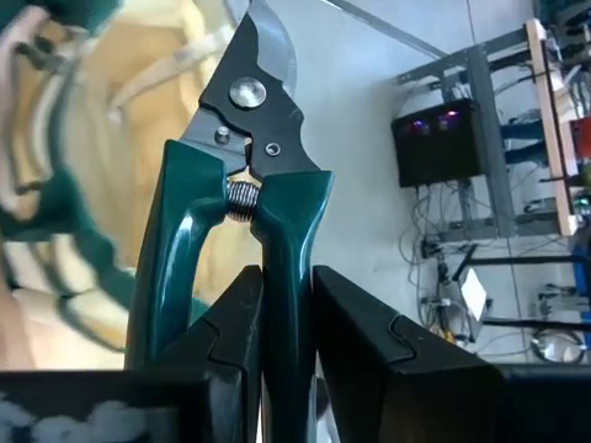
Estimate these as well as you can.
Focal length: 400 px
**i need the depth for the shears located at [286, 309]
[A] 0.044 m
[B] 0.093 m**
B

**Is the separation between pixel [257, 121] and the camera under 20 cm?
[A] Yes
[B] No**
A

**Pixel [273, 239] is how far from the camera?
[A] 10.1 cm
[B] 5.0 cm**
A

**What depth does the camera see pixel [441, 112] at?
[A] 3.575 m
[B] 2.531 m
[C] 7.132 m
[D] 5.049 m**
B

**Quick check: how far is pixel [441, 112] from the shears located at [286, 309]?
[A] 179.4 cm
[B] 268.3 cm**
B

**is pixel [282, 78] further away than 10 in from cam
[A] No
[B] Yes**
A

